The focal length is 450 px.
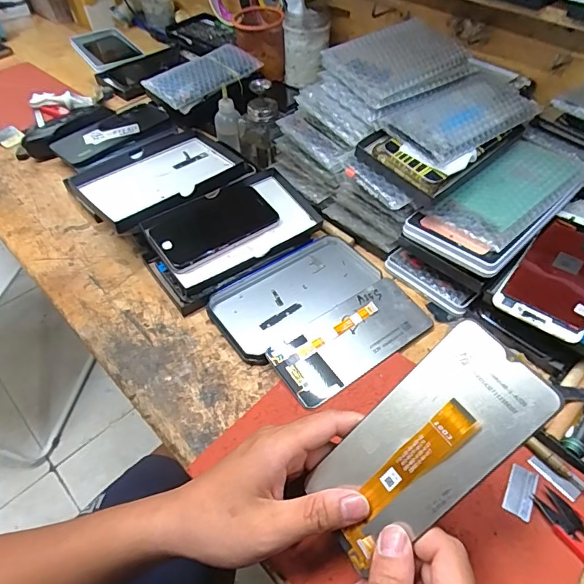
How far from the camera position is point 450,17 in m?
0.558

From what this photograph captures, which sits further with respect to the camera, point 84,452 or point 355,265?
point 84,452

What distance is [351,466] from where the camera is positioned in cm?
29.5

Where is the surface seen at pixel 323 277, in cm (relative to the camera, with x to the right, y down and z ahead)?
(3.5, -1.6, 49.1)

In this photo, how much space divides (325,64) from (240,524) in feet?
1.409

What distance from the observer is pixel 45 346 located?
1207mm

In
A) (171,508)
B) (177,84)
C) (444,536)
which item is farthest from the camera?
(177,84)

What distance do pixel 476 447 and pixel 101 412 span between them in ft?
3.443

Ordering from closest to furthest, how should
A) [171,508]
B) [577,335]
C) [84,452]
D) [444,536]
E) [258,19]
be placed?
1. [444,536]
2. [171,508]
3. [577,335]
4. [258,19]
5. [84,452]

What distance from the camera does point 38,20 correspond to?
2.846ft

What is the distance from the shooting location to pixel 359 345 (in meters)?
0.421

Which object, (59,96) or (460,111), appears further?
(59,96)

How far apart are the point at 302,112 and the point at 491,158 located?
0.681ft

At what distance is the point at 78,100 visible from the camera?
0.685 m

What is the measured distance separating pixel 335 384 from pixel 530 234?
0.231m

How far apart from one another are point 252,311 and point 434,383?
22.5cm

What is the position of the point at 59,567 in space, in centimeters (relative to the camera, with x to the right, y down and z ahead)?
(-15.2, 18.0, 29.2)

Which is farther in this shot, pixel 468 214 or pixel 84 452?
pixel 84 452

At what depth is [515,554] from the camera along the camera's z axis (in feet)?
1.024

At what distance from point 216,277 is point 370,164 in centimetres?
19.2

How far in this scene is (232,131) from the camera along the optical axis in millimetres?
597

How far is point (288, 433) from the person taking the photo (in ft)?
0.948

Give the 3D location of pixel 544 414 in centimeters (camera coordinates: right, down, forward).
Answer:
(13.8, 6.7, 24.6)
